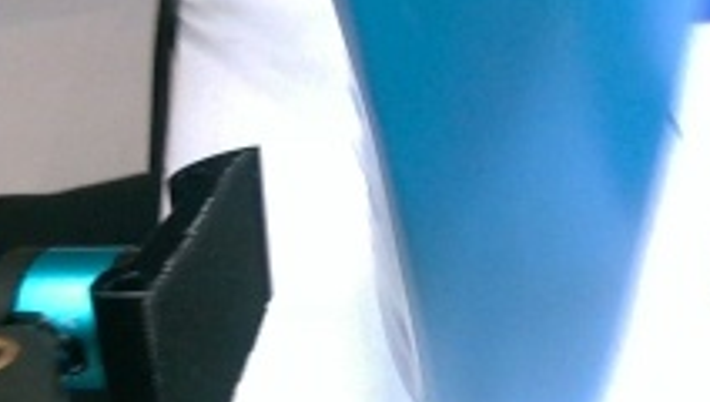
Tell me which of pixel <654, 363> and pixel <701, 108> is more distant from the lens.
pixel <701, 108>
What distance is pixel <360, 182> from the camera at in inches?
11 inches
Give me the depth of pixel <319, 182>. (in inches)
11 inches
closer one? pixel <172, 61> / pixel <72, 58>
pixel <172, 61>
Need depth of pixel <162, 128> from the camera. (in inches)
13 inches
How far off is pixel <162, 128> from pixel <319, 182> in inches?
3 inches
